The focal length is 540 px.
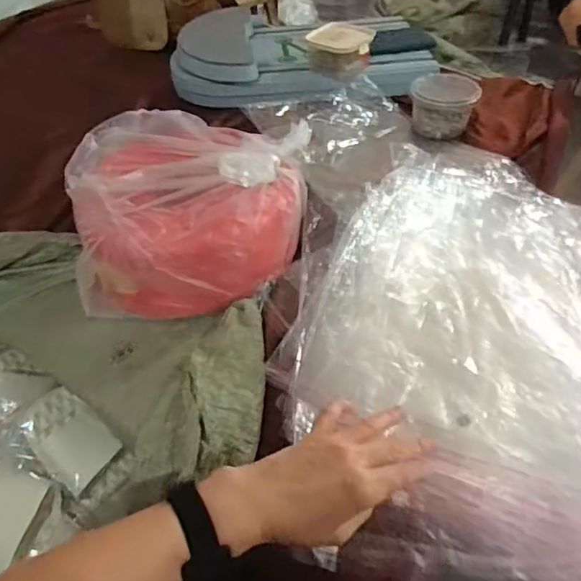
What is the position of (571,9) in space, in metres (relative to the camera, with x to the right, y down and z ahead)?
(0.562, -0.572, 1.108)

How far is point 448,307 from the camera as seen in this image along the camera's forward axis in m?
0.624

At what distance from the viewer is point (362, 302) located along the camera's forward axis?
2.045 ft

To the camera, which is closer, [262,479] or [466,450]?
[262,479]

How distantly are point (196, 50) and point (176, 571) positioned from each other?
0.906 meters

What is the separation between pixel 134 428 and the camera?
576 mm

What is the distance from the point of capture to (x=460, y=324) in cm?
61.3

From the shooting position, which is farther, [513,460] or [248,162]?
[248,162]

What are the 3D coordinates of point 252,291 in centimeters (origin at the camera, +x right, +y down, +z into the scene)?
(-5.1, 0.0, 68.3)

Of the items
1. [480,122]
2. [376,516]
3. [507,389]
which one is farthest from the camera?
[480,122]

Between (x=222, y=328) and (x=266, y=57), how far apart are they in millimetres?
609

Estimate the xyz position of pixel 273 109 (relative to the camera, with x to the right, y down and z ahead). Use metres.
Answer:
(-0.031, -0.315, 0.909)

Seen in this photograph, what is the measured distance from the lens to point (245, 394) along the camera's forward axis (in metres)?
0.572

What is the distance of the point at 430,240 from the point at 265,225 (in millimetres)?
200

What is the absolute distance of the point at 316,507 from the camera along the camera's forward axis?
0.425 m

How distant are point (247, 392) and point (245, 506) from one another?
0.551 ft

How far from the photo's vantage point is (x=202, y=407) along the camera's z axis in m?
0.561

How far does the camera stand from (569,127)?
93.9cm

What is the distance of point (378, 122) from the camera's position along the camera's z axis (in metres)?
0.975

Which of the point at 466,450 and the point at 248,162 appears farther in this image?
the point at 248,162

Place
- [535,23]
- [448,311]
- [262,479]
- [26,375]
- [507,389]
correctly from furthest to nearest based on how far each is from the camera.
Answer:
1. [535,23]
2. [26,375]
3. [448,311]
4. [507,389]
5. [262,479]

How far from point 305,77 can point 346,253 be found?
473 mm

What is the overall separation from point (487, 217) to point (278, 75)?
1.572ft
